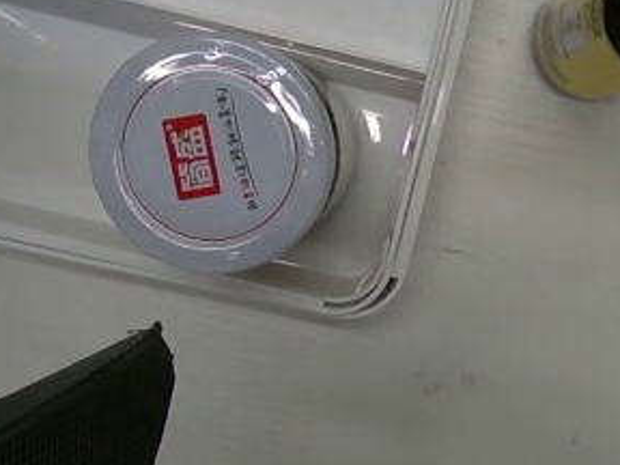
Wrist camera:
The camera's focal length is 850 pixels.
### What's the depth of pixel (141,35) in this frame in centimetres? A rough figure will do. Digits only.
32

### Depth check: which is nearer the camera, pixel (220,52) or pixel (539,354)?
pixel (220,52)

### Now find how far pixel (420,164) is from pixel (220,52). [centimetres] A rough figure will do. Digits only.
9

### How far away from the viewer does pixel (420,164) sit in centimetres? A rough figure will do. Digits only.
28

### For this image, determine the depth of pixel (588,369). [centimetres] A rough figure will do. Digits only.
32

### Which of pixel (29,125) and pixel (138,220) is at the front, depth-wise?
pixel (138,220)

